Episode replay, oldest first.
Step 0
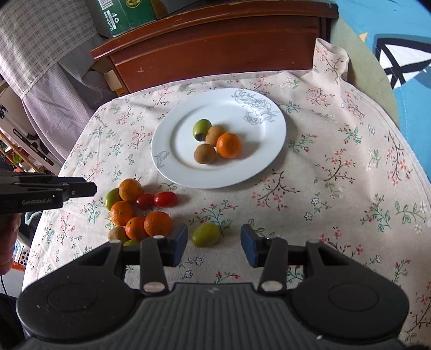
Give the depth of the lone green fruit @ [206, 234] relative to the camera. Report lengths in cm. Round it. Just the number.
20
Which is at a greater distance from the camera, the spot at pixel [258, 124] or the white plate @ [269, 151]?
spot at pixel [258, 124]
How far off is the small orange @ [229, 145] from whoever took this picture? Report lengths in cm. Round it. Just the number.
25
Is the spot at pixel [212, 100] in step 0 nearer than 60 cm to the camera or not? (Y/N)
Y.
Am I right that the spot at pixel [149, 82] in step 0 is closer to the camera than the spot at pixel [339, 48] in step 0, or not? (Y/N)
N.
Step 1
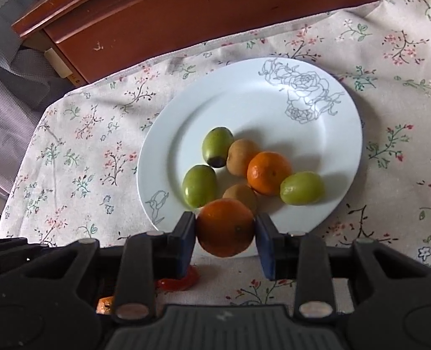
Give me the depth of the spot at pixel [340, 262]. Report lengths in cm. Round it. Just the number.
9
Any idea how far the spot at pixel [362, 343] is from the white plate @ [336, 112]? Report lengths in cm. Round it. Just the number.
23
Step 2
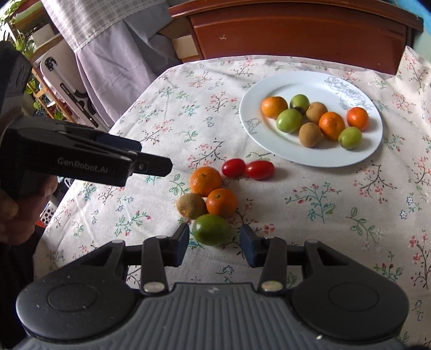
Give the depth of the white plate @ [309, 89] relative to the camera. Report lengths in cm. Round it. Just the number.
27
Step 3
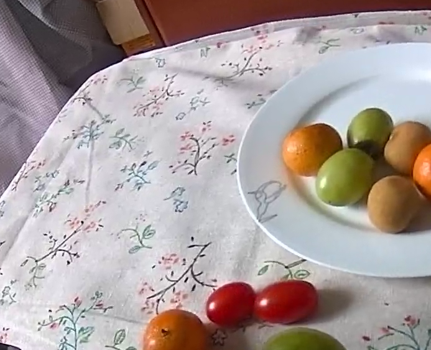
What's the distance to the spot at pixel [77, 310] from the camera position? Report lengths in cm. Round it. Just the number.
28
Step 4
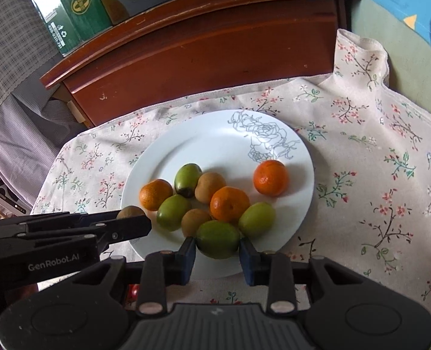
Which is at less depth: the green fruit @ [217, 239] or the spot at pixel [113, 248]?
green fruit @ [217, 239]
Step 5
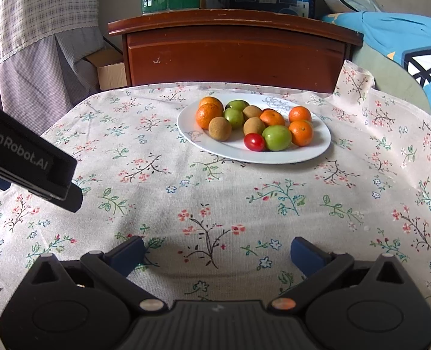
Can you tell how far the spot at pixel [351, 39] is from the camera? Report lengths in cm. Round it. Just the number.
31
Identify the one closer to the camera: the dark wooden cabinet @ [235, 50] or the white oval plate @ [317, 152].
white oval plate
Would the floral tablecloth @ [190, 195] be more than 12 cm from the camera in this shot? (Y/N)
Y.
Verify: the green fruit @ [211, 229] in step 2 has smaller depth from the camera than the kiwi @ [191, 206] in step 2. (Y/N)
Y.
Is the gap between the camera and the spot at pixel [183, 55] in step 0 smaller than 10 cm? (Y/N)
N.
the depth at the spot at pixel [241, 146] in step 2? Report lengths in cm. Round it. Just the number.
25
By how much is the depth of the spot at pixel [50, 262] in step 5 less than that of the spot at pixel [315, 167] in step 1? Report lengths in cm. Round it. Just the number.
17
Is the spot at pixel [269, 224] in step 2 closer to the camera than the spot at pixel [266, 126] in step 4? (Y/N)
Y.
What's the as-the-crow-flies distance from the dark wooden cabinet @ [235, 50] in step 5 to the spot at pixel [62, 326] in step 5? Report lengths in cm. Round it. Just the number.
44
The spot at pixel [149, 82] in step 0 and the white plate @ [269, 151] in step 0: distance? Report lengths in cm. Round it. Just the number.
32
